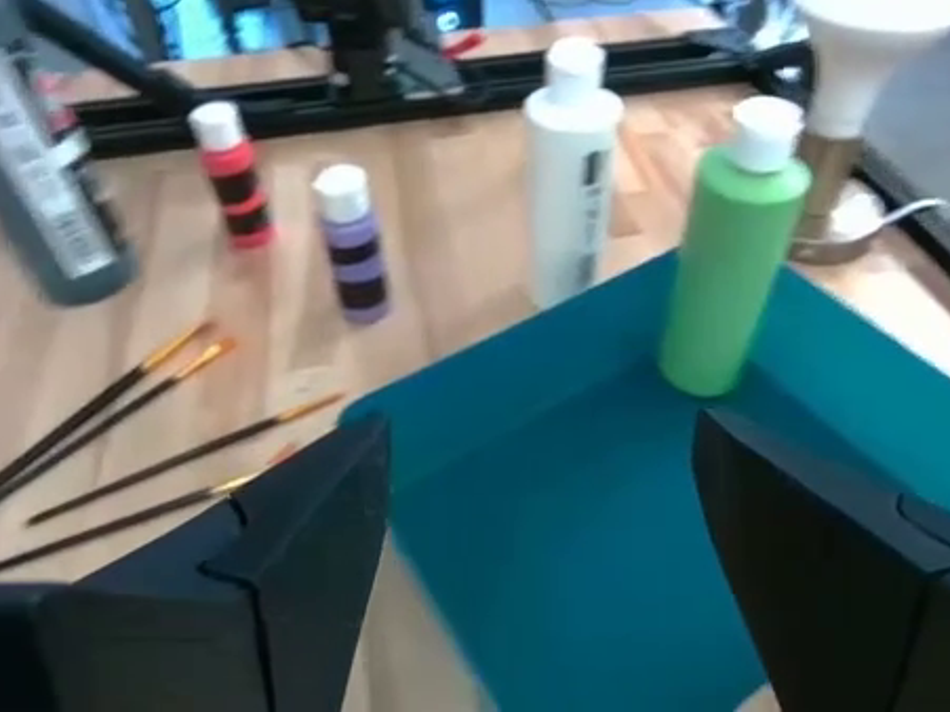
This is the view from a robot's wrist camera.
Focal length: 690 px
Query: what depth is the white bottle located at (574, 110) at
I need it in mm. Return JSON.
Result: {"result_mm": 349}
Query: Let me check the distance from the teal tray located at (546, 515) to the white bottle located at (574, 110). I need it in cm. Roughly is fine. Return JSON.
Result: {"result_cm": 20}
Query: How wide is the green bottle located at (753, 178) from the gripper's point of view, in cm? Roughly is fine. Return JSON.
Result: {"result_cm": 5}
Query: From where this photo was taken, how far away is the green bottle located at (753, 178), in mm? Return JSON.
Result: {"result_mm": 300}
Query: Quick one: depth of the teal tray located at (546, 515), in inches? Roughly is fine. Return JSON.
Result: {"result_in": 13}
